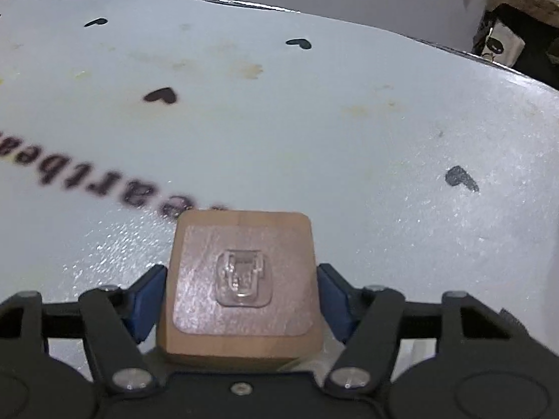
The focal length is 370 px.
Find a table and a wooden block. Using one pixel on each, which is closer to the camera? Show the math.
Table: at (286, 132), depth ≈ 25.9 cm
Wooden block: at (240, 290), depth ≈ 12.1 cm
Comparison: 12.1 < 25.9
Closer to the camera: wooden block
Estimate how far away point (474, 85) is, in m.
0.338
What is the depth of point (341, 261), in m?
0.181
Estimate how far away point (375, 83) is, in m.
0.320
